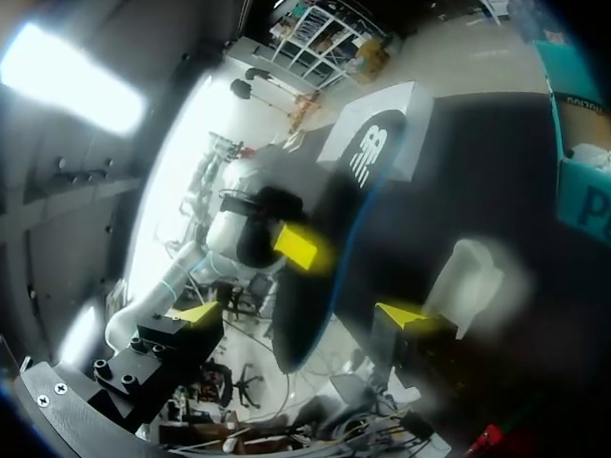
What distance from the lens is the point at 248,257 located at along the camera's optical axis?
0.261m

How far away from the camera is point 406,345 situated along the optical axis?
6.9 centimetres

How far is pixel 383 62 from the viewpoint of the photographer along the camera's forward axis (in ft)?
7.600

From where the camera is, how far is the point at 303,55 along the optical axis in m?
3.559

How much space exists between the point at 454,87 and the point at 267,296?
2686mm

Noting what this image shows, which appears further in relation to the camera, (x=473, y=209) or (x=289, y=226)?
(x=473, y=209)

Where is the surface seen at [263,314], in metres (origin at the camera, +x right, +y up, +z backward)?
(-0.424, -0.862, -1.996)

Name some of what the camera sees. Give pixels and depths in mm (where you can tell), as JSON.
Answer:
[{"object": "insole", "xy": [337, 217], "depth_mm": 166}, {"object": "shoebox", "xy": [588, 178]}]

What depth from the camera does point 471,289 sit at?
22.8 cm

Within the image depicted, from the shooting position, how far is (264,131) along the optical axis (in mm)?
4312

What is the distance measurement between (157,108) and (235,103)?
1.787 m

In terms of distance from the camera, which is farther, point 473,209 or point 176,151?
point 176,151

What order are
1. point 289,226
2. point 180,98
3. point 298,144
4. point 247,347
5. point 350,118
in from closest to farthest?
1. point 289,226
2. point 350,118
3. point 298,144
4. point 247,347
5. point 180,98

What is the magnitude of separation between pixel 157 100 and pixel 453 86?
5.053 metres

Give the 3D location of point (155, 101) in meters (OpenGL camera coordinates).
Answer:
(-3.147, 2.699, -3.008)

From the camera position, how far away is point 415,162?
470mm

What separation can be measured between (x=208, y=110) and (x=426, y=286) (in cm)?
483.5

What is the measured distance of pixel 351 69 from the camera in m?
2.375
